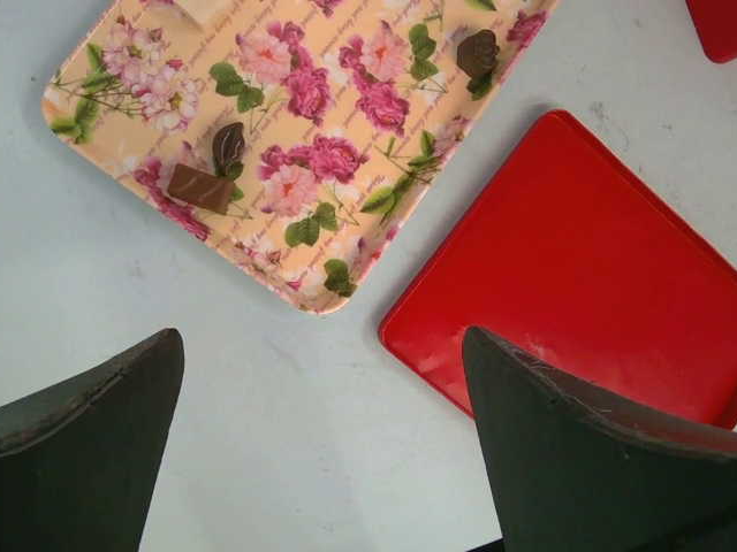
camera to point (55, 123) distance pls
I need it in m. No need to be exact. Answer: 0.27 meters
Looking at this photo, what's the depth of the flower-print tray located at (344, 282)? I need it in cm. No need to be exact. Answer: 31 centimeters
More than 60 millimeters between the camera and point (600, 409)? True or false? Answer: true
